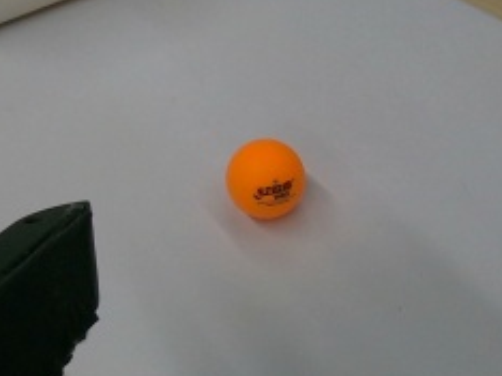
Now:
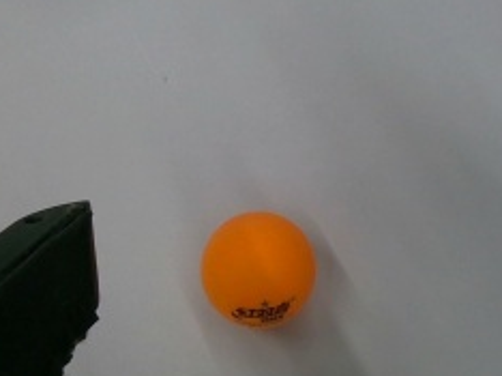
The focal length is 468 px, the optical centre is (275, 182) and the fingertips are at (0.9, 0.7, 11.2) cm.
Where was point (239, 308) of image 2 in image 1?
[258, 188]
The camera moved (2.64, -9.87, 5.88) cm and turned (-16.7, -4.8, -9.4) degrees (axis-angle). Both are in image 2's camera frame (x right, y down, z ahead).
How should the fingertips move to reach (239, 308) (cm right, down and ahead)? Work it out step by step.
Same point in image 1: (258, 188)
Lens distortion: small
Without the rotation = (258, 188) rotated by (16.7, 4.8, 9.4) degrees = (308, 49)
Parallax in y = 49 - 308 = -259 px
Pixels from centre = 49 - 182 = -133 px
Depth = (focal length * move down - pixels from centre * move ahead) / parallax = (468 * (-9.87) - (-133) * 5.88) / (-259) = (-4619.16 - (-782.04)) / (-259) = -3837.12 / (-259) = 14.8 cm
Right of the camera = (x - centre x) * depth / focal length = (239 - 275) * 14.8 / 468 = -1.1 cm
Down from the camera = (y - centre y) * depth / focal length = (308 - 182) * 14.8 / 468 = 4.0 cm
From the fingertips = (right, down, depth) - fingertips = (-1.1, 4.0, 14.8) - (0.9, 0.7, 11.2) = (-2.0, 3.3, 3.6) cm
Between the fingers? no
